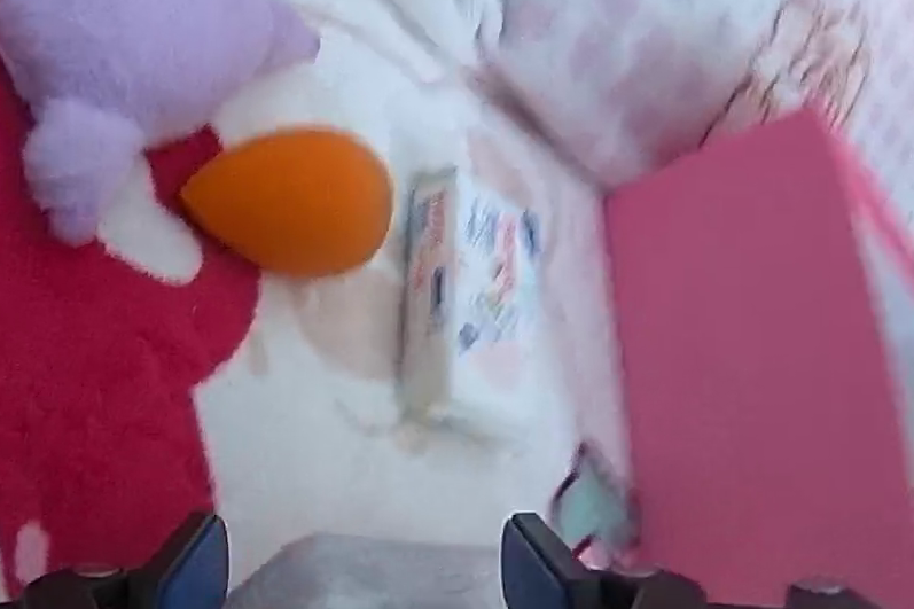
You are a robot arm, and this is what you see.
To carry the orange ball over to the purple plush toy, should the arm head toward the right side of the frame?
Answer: no
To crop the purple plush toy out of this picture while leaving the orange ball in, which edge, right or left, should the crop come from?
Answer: left
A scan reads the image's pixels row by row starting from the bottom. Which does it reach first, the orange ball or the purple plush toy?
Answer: the orange ball
